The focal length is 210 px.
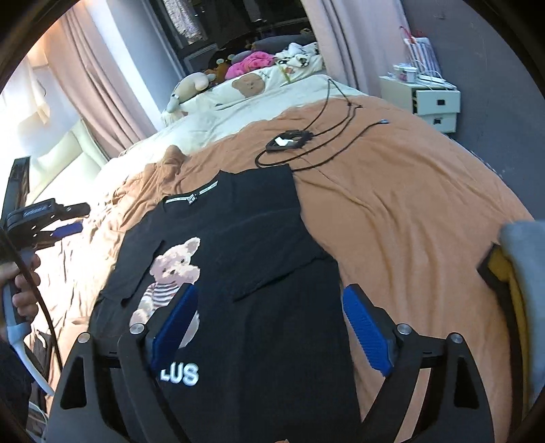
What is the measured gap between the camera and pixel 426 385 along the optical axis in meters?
0.133

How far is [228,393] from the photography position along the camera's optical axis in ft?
0.637

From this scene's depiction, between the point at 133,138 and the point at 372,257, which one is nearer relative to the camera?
the point at 372,257

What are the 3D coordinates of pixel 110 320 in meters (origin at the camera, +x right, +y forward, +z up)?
(-0.343, 0.342, -0.188)

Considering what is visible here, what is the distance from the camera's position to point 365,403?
0.490 ft

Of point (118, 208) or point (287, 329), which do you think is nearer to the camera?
point (287, 329)

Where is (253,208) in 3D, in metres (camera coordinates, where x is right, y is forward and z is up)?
(-0.032, 0.403, 0.045)

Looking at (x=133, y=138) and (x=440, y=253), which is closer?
(x=440, y=253)

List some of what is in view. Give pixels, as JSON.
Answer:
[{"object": "white nightstand", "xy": [436, 102]}]

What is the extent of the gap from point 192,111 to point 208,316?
1.485 metres

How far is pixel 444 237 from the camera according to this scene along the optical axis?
0.233 metres

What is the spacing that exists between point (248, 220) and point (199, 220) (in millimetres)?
137

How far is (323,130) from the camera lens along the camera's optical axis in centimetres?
50.2

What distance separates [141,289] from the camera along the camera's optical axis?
0.380m

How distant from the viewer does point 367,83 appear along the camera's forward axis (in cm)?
104.0

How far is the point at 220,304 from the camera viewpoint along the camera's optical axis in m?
0.291

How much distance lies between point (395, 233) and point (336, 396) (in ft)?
0.728

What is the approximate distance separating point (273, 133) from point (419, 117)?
0.930 metres
